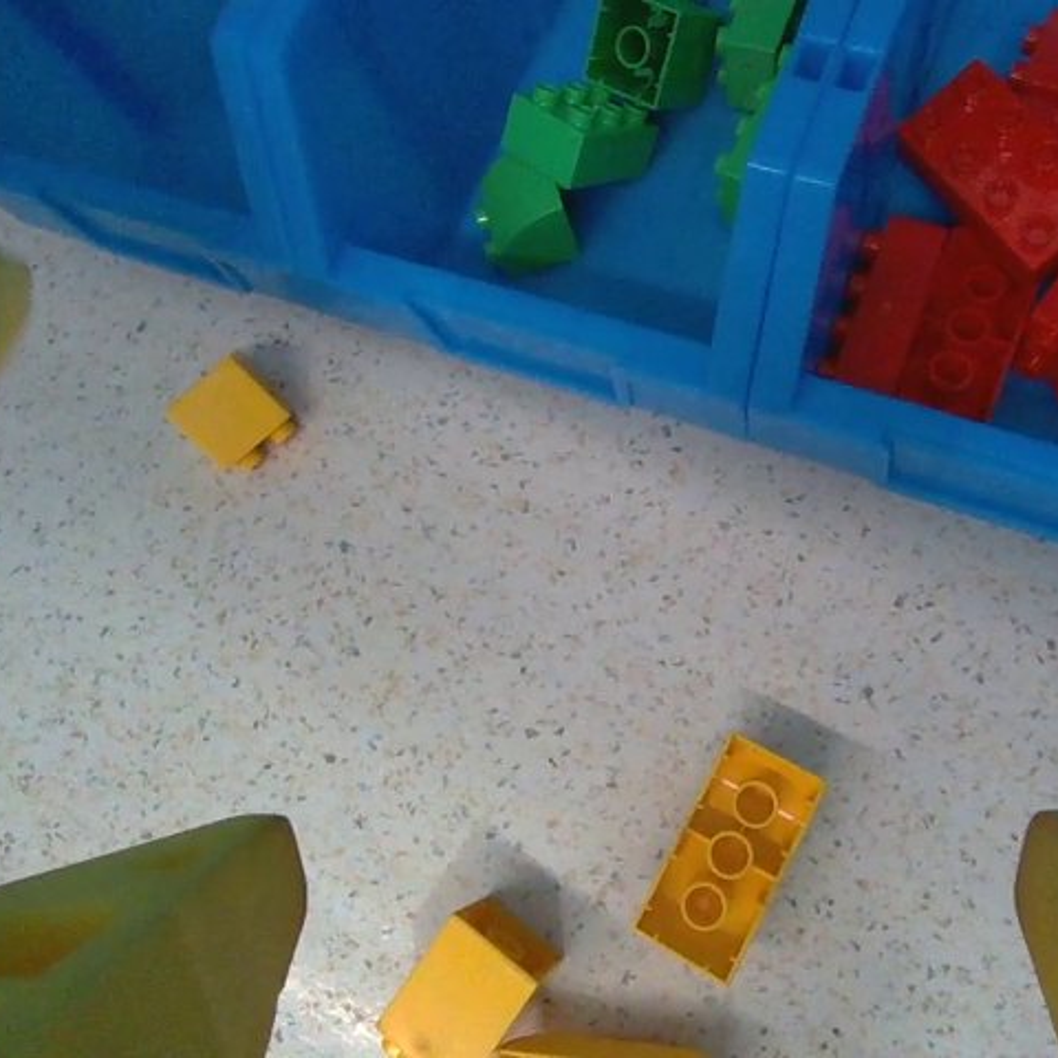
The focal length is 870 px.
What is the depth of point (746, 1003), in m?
0.258
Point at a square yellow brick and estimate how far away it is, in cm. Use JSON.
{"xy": [481, 970], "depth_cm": 24.0}
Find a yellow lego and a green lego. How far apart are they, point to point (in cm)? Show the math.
Yellow lego: at (717, 882), depth ≈ 25.0 cm
Green lego: at (653, 45), depth ≈ 30.0 cm
Offset across the image ≈ 27.3 cm
Depth offset = 30.0 - 25.0 = 5.0 cm
Total distance = √(offset across the image² + depth offset²) = √(27.3² + 5.0²) = 27.8 cm
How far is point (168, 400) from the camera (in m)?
0.339
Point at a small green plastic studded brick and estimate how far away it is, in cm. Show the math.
Position in the image: (521, 214)
Opposite edges: (501, 156), (538, 269)
Apparent size = √((538 - 501)² + (269 - 156)²) = 119 px
True size ≈ 4.1 cm
Distance from the camera = focal length · true size / apparent size = 870 · 4.1 / 119 = 30.0 cm
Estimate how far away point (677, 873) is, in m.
0.252
